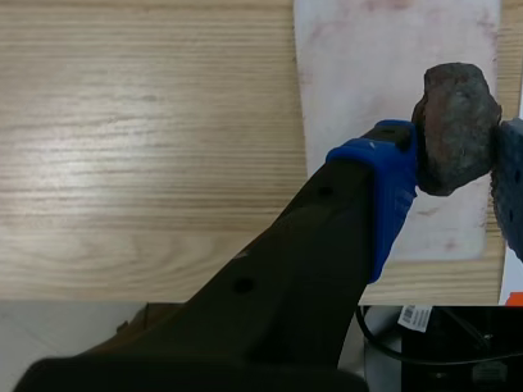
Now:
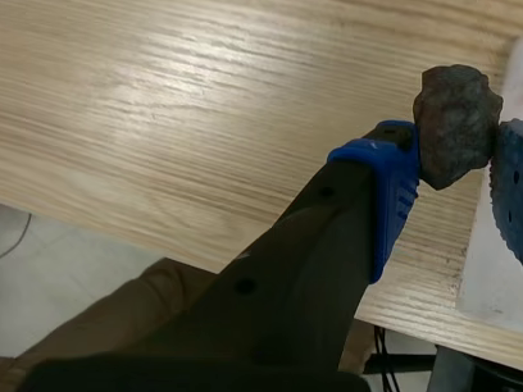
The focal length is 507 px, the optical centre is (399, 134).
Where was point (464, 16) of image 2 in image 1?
out of view
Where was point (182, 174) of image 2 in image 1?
[24, 201]
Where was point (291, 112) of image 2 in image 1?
[120, 106]
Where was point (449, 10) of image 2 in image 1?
out of view
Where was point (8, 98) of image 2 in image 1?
out of view
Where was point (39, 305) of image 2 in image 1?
out of view
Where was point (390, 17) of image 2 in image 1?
out of view
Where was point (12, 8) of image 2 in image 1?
out of view
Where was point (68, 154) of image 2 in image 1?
out of view
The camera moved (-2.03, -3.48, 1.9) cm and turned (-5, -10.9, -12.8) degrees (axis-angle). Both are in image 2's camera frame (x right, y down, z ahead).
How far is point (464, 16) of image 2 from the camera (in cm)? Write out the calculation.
Same point in image 1: out of view, so can't triangulate
Depth by eye ≈ 13.6 cm
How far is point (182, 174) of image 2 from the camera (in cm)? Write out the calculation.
Same point in image 1: (24, 201)
Lens distortion: too large to triangulate
Depth by eye ≈ 19.0 cm
